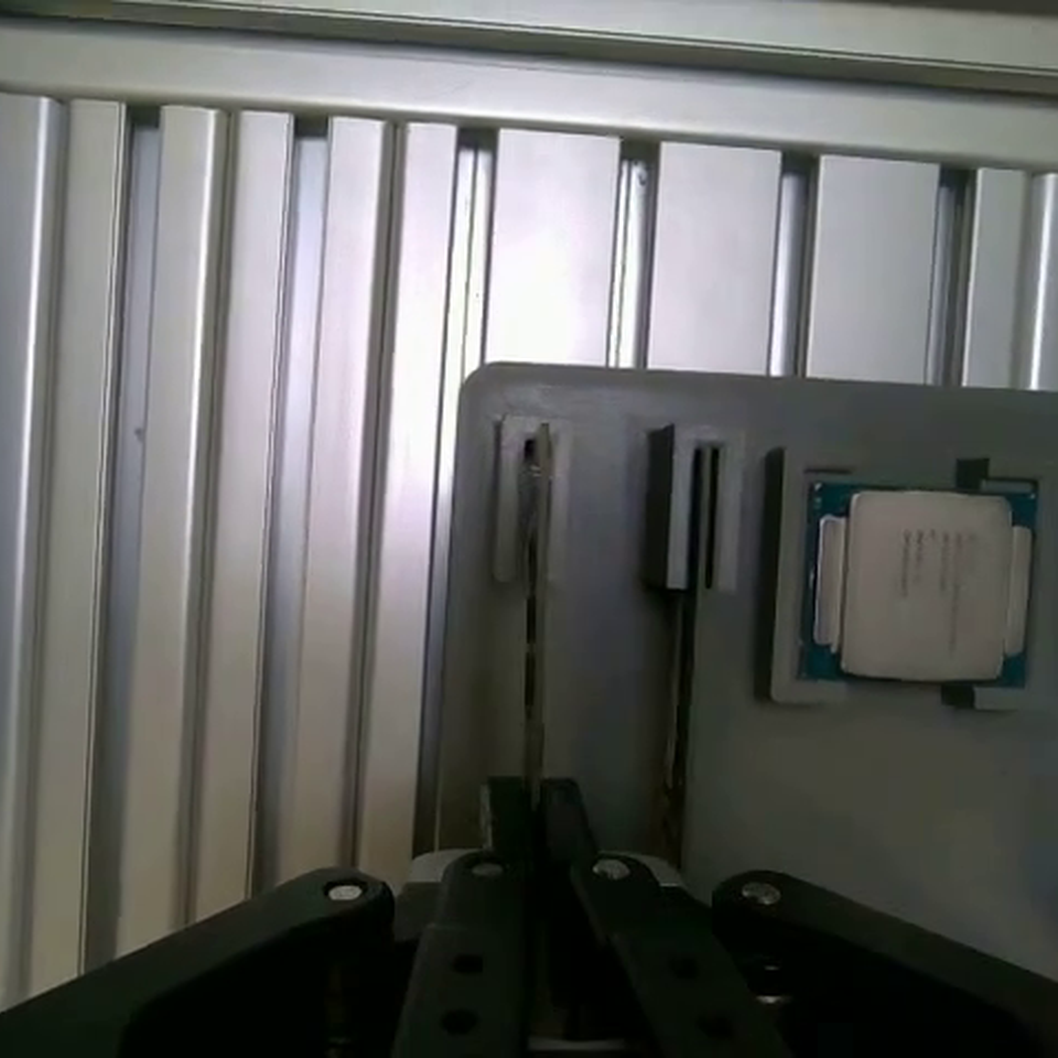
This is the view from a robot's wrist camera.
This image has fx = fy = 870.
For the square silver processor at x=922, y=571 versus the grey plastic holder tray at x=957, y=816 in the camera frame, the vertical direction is up.
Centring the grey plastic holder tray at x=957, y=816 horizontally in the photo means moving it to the left.
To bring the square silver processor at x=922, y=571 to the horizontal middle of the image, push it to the left.
